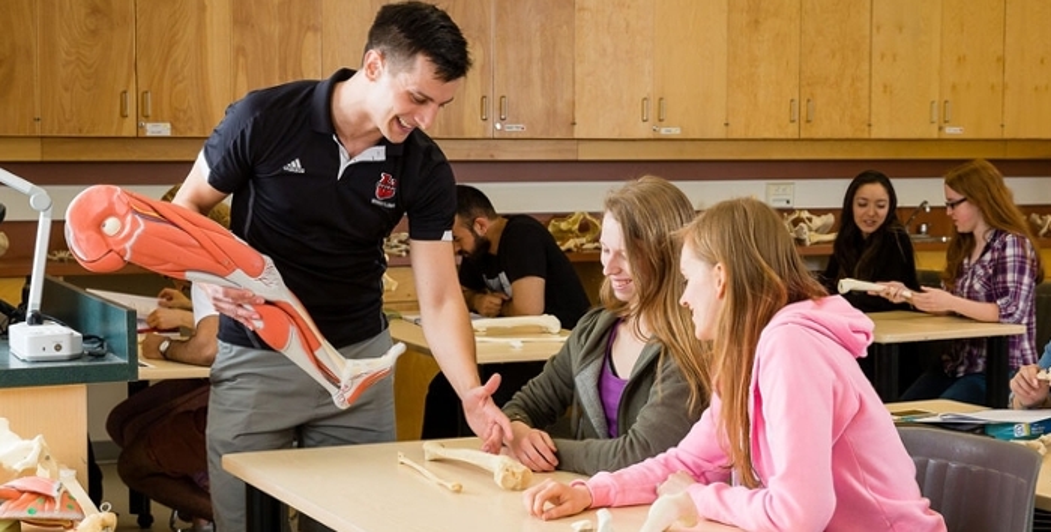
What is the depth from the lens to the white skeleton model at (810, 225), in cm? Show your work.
Edge pixels: (784, 221), (835, 221)
Actual size parallel to the image plane ≈ 25.1 cm
Apparent size = 835 - 784 = 51 px
Focal length ≈ 1470 px
Distance from the camera = focal length × actual size / apparent size = 1470 × 25.1 / 51 = 723.5 cm
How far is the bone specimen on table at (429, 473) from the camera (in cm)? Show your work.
Edge pixels: (397, 457), (461, 490)
Actual size parallel to the image plane ≈ 12.6 cm
Apparent size = √((461 - 397)² + (490 - 457)²) = 72 px
Distance from the camera = focal length × actual size / apparent size = 1470 × 12.6 / 72 = 257.2 cm
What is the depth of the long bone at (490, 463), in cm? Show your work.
Edge pixels: (424, 441), (532, 481)
Actual size parallel to the image plane ≈ 19.9 cm
Apparent size = √((532 - 424)² + (481 - 441)²) = 115 px
Distance from the camera = focal length × actual size / apparent size = 1470 × 19.9 / 115 = 254.4 cm
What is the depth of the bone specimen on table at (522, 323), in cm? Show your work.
Edge pixels: (473, 326), (560, 323)
Actual size parallel to the image plane ≈ 29.9 cm
Apparent size = √((560 - 473)² + (326 - 323)²) = 87 px
Distance from the camera = focal length × actual size / apparent size = 1470 × 29.9 / 87 = 505.2 cm
